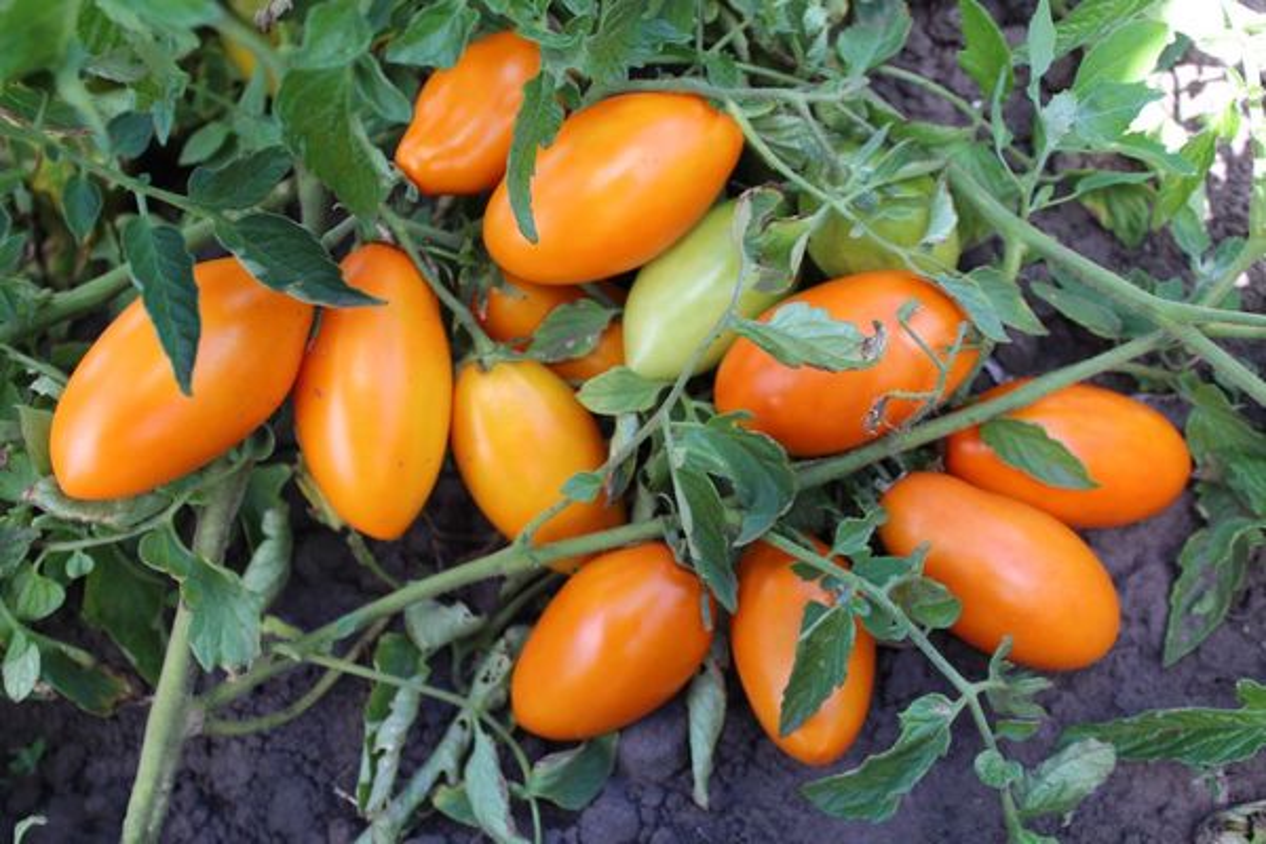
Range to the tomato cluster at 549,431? ~62.9 centimetres
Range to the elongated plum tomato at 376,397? ~60.6 centimetres
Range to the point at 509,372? ~63.2 centimetres
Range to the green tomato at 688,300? ~62.1 centimetres
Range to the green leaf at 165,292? ~52.0 centimetres
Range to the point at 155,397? ~58.3 centimetres
